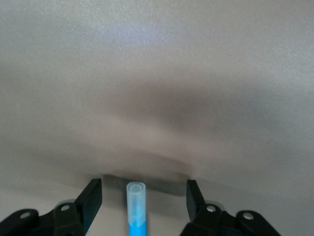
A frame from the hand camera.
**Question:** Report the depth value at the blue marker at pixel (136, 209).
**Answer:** 15.1 centimeters

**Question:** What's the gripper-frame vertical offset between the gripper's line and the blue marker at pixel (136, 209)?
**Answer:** 1.1 centimeters down

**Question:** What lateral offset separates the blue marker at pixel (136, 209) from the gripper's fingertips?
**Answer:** 0.7 centimeters to the left

